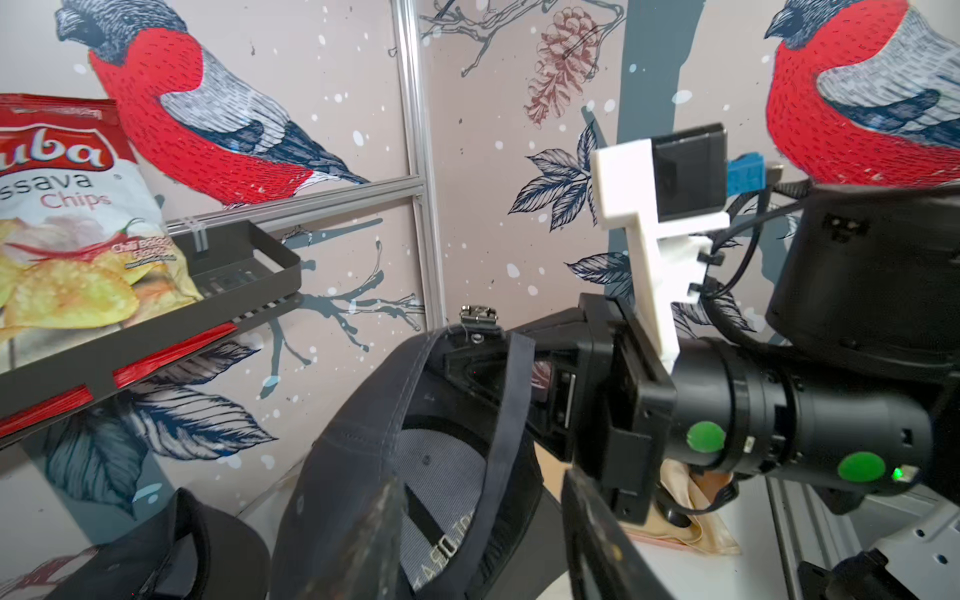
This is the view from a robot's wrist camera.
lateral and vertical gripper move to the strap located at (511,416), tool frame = 15 millimeters right and 25 millimeters down.
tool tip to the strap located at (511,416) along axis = 48 millimeters.
